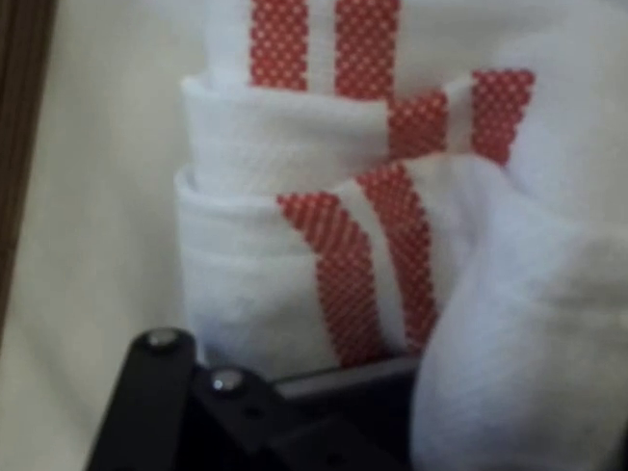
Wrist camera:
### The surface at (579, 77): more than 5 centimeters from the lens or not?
yes

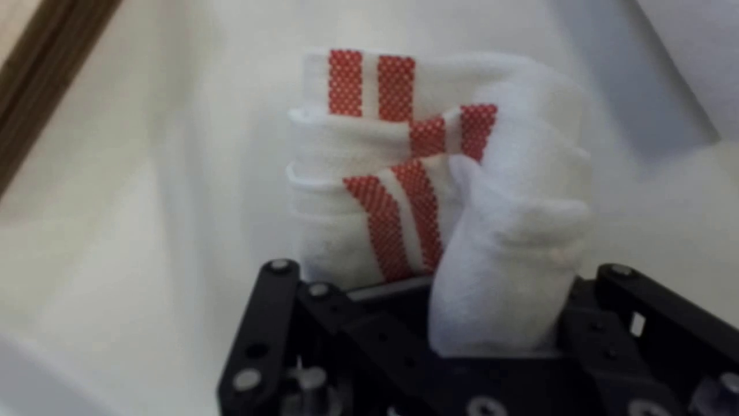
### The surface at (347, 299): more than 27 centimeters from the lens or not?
no

